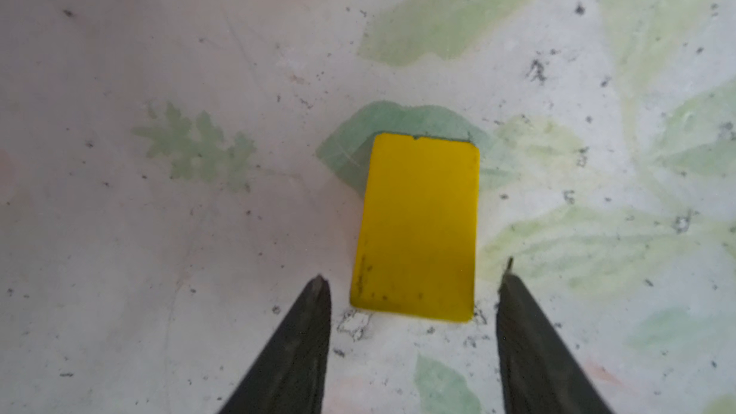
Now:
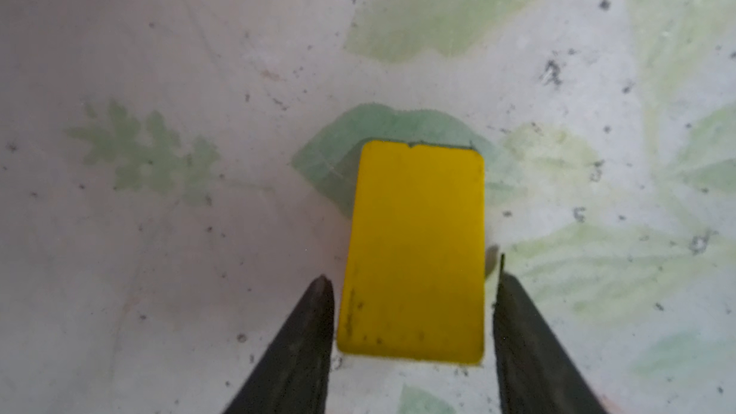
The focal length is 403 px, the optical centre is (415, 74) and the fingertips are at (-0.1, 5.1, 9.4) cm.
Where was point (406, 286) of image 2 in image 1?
[412, 253]
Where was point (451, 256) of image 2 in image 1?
[448, 232]
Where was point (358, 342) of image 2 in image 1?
[367, 298]
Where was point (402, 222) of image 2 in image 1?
[408, 200]
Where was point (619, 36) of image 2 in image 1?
[594, 37]
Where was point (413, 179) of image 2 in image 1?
[417, 167]
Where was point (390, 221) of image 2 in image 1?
[397, 202]
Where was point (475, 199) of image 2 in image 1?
[471, 185]
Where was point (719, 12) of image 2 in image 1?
[683, 13]
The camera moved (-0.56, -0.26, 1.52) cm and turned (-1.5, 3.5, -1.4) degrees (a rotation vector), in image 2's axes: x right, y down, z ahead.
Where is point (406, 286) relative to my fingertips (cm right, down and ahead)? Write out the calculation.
Same point in image 1: (412, 253)
Lens distortion: small
Corrected for the turn = (412, 253) rotated by (1.5, -3.5, 1.4) degrees = (383, 241)
Shift in y = 241 - 286 = -45 px
Pixels from centre = 241 - 74 = 167 px
Depth = (focal length × move down - pixels from centre × move ahead) / shift = (403 × (-0.26) - 167 × 1.52) / (-45) = (-104.78 - 253.84) / (-45) = -358.62 / (-45) = 8.0 cm
Right of the camera ≈ -0.2 cm
Down from the camera ≈ 3.9 cm
From the fingertips = (right, down, depth) - fingertips = (-0.2, 3.9, 8.0) - (-0.1, 5.1, 9.4) = (-0.1, -1.2, -1.4) cm
Between the fingers? maybe
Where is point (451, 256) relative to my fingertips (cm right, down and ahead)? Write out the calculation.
Same point in image 1: (448, 232)
Lens distortion: small
Corrected for the turn = (448, 232) rotated by (1.5, -3.5, 1.4) degrees = (419, 220)
Shift in y = 220 - 256 = -36 px
Pixels from centre = 220 - 74 = 146 px
Depth = (focal length × move down - pixels from centre × move ahead) / shift = (403 × (-0.26) - 146 × 1.52) / (-36) = (-104.78 - 221.92) / (-36) = -326.7 / (-36) = 9.1 cm
Right of the camera ≈ 0.8 cm
Down from the camera ≈ 3.8 cm
From the fingertips = (right, down, depth) - fingertips = (0.8, 3.8, 9.1) - (-0.1, 5.1, 9.4) = (0.9, -1.3, -0.3) cm
Between the fingers? maybe
